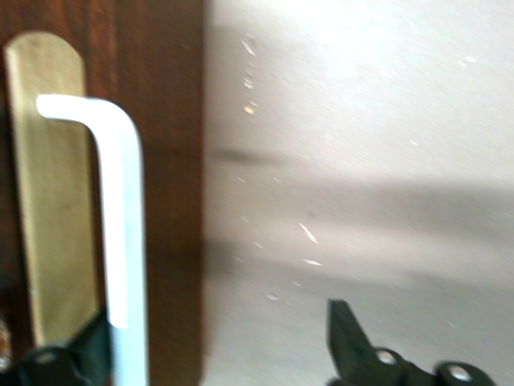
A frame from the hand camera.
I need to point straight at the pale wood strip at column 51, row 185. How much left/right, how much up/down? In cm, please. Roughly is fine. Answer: 7 cm left and 6 cm up.
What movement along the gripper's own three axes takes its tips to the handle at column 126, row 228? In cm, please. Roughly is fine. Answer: 3 cm left, 5 cm up and 4 cm back.
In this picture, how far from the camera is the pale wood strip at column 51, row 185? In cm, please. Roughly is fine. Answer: 13 cm.
